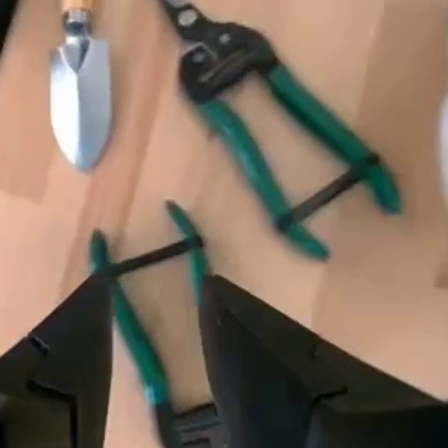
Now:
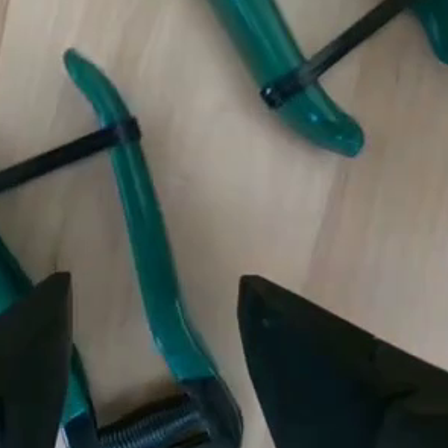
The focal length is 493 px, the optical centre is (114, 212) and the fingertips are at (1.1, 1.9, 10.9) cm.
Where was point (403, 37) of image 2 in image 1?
[361, 197]
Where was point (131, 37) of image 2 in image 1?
[204, 193]
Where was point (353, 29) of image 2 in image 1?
[325, 192]
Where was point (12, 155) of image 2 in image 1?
[137, 252]
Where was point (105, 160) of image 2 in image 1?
[187, 259]
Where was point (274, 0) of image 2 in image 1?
[271, 174]
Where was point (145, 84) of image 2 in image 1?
[211, 218]
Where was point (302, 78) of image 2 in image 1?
[295, 218]
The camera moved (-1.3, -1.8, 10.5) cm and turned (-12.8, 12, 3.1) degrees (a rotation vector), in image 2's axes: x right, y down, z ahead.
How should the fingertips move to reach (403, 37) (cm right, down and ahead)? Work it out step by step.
Same point in image 1: (361, 197)
Lens distortion: small
Without the rotation = (361, 197) rotated by (12.8, -12, -3.1) degrees = (244, 79)
Disparity in x = 244 - 403 = -159 px
Pixels from centre = 244 - 114 = 130 px
Depth = (focal length × move right - pixels from centre × move ahead) / disparity = (493 × (-1.3) - 130 × 10.5) / (-159) = (-640.9 - 1365) / (-159) = -2005.9 / (-159) = 12.6 cm
Right of the camera = (x - centre x) × depth / focal length = (403 - 114) × 12.6 / 493 = 7.4 cm
Down from the camera = (y - centre y) × depth / focal length = (37 - 212) × 12.6 / 493 = -4.5 cm
Offset = (right, down, depth) - fingertips = (7.4, -4.5, 12.6) - (1.1, 1.9, 10.9) = (6.3, -6.4, 1.7) cm
Would the fingertips close on that exact spot? no
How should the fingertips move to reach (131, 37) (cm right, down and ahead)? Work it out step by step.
Same point in image 1: (204, 193)
Lens distortion: small
Without the rotation = (204, 193) rotated by (12.8, -12, -3.1) degrees = (96, 79)
Disparity in y = 79 - 37 = 42 px
Pixels from centre = 79 - 212 = -133 px
Depth = (focal length × move down - pixels from centre × move ahead) / disparity = (493 × (-1.8) - (-133) × 10.5) / 42 = (-887.4 - (-1396.5)) / 42 = 509.1 / 42 = 12.1 cm
Right of the camera = (x - centre x) × depth / focal length = (131 - 114) × 12.1 / 493 = 0.4 cm
Down from the camera = (y - centre y) × depth / focal length = (37 - 212) × 12.1 / 493 = -4.3 cm
Offset = (right, down, depth) - fingertips = (0.4, -4.3, 12.1) - (1.1, 1.9, 10.9) = (-0.7, -6.2, 1.2) cm
Would the fingertips close on that exact spot? no
